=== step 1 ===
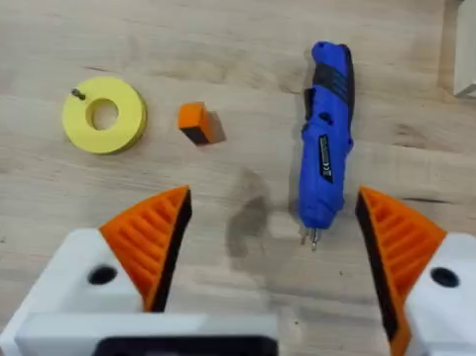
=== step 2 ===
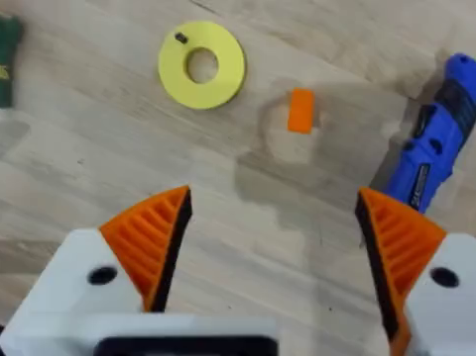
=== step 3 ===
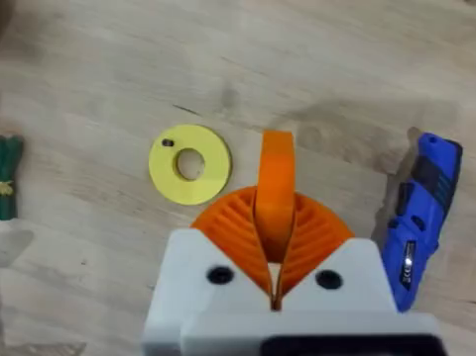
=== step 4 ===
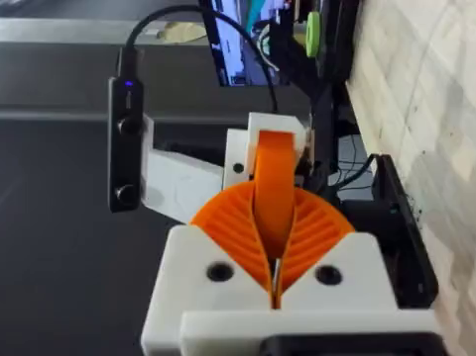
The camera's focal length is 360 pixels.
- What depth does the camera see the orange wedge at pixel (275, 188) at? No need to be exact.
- Around 147 millimetres.
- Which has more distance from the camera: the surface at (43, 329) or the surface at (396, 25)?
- The surface at (43, 329).
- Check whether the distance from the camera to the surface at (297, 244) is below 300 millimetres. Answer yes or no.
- Yes.
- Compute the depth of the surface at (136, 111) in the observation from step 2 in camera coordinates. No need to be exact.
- Around 409 millimetres.
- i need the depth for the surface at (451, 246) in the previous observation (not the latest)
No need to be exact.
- Around 396 millimetres.
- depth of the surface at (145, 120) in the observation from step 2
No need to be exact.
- Around 410 millimetres.
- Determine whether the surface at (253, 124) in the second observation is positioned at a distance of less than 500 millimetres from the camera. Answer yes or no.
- Yes.
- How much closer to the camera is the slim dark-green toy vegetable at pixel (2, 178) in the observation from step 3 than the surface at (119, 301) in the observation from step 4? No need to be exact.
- 1736 millimetres.
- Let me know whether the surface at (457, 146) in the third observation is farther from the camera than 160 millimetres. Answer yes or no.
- Yes.
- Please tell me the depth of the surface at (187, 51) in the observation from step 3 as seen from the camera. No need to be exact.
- Around 406 millimetres.
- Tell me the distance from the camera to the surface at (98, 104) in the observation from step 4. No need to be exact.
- Around 3351 millimetres.
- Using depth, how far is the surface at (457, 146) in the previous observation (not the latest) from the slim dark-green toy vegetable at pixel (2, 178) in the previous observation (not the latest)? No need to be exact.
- Around 494 millimetres.
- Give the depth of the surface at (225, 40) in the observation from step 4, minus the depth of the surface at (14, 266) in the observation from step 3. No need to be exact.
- 1059 millimetres.
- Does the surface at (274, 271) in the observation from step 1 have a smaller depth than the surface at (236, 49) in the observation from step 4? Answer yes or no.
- Yes.
